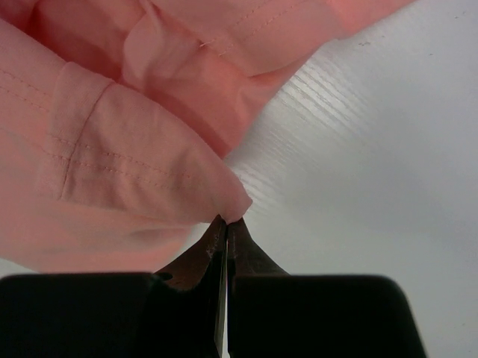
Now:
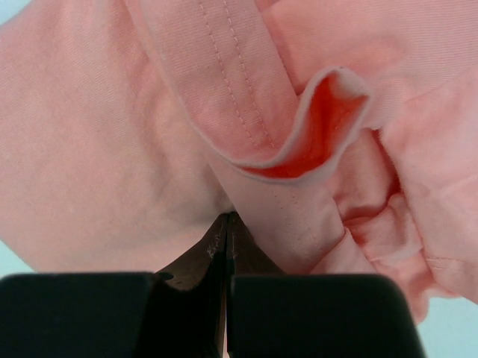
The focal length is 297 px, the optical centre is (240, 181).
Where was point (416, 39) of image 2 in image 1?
out of view
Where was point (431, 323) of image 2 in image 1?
[273, 113]
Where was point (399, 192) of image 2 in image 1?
out of view
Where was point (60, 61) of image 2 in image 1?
out of view
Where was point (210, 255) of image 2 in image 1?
on the gripper
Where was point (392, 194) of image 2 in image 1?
out of view
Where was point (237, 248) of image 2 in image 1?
on the gripper
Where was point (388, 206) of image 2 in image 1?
out of view
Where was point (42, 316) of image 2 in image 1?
on the gripper
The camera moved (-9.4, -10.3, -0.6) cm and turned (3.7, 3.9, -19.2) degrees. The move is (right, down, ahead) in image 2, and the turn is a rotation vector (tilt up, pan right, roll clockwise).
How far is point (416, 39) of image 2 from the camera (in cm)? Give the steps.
In image 1: out of view, so can't triangulate
Depth by eye ≈ 10.0 cm
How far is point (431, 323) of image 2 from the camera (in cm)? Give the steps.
In image 1: (273, 113)
Lens distortion: small
Without the rotation = (273, 113) rotated by (-3.7, -3.9, 19.2) degrees = (270, 144)
Shift in y = 144 - 323 = -179 px
Pixels from centre = 144 - 181 = -37 px
Depth = (focal length * move down - pixels from centre * move ahead) / shift = (297 * (-10.3) - (-37) * (-0.6)) / (-179) = (-3059.1 - 22.2) / (-179) = -3081.3 / (-179) = 17.2 cm
